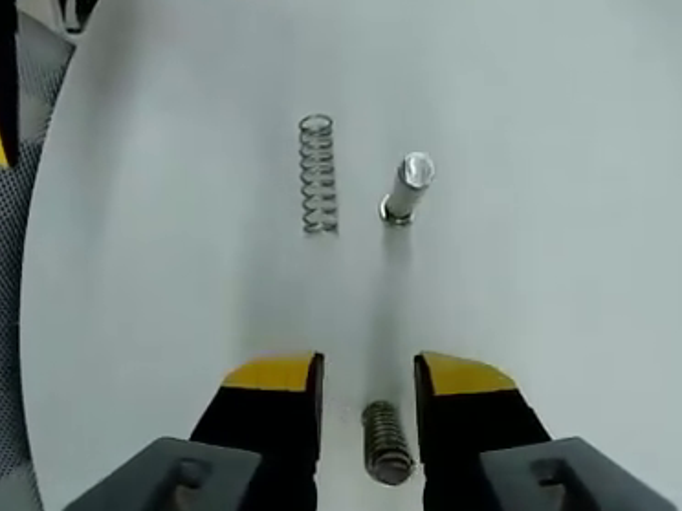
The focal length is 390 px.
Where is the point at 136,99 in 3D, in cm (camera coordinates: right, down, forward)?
(-12.0, -8.6, 19.0)

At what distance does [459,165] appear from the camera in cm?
18.0

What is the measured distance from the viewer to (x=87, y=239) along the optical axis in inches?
6.96

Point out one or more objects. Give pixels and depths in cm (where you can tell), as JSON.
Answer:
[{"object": "spring-covered pin", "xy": [387, 444]}, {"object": "loose spring", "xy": [321, 171], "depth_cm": 18.1}, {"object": "bare metal pin", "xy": [406, 187]}]

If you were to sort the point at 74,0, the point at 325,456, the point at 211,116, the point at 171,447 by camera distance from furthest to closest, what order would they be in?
the point at 74,0 → the point at 211,116 → the point at 325,456 → the point at 171,447

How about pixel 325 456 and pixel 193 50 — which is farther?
pixel 193 50

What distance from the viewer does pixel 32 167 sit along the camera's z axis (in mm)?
198

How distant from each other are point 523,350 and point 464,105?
12.8cm

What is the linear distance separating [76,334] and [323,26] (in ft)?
0.72

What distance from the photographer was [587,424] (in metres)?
0.16

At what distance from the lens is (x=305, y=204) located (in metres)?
0.18

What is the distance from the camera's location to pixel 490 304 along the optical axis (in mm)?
169

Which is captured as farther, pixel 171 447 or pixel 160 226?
pixel 160 226

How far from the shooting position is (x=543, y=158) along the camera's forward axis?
18.1 cm

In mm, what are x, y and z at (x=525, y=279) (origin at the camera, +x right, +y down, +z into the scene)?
(87, 13, 171)

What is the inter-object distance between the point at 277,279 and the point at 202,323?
4.1 cm

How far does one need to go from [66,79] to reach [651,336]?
0.40 meters

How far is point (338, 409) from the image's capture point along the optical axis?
0.16 m
